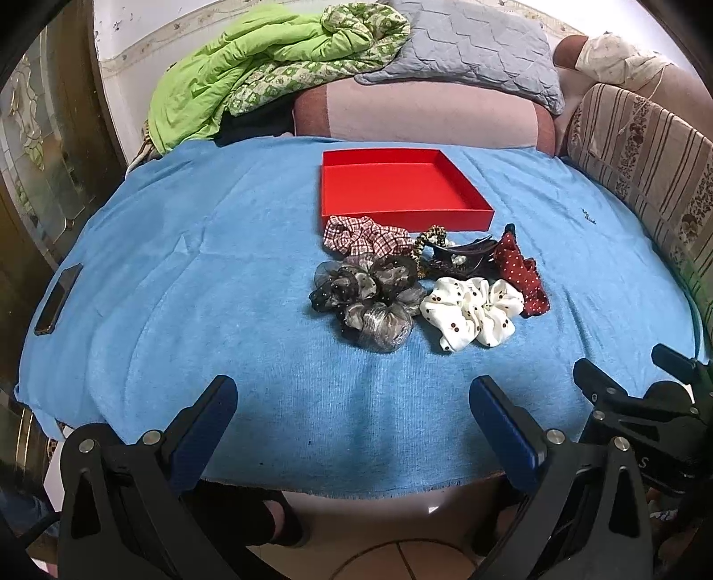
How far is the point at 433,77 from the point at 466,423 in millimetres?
801

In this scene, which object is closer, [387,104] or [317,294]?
[317,294]

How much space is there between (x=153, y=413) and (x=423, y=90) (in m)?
0.850

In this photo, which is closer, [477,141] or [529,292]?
[529,292]

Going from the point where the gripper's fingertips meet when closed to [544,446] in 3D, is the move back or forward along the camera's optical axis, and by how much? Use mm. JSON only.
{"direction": "back", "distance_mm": 74}

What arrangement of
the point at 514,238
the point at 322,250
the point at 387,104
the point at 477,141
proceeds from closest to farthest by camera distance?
the point at 514,238
the point at 322,250
the point at 387,104
the point at 477,141

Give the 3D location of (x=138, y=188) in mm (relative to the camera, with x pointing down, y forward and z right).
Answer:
(-277, 493, -549)

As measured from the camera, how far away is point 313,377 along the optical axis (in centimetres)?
22.1

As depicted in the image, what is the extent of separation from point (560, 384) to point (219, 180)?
647 mm

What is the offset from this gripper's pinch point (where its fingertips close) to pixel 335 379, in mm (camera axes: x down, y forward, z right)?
(32, 89, -15)

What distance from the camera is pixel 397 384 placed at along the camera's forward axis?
0.213 m

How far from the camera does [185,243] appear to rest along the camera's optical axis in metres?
0.348

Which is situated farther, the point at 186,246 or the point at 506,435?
the point at 186,246

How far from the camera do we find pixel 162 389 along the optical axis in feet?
0.680

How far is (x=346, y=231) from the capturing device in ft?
0.981

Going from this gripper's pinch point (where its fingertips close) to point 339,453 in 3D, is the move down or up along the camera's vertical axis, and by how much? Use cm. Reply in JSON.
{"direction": "down", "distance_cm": 8.1}

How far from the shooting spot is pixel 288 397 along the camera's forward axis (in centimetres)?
21.0

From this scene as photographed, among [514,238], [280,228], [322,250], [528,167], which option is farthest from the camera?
[528,167]

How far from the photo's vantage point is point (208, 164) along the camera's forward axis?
1.782ft

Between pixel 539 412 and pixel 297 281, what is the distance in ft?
0.906

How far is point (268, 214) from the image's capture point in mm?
386

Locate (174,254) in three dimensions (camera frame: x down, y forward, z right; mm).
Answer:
(-63, 331, -261)

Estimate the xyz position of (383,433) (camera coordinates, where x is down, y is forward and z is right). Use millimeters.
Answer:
(102, 190, 22)

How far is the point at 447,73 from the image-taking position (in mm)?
526

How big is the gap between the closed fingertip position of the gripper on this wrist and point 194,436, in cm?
8.1

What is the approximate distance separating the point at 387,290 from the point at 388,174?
0.324m
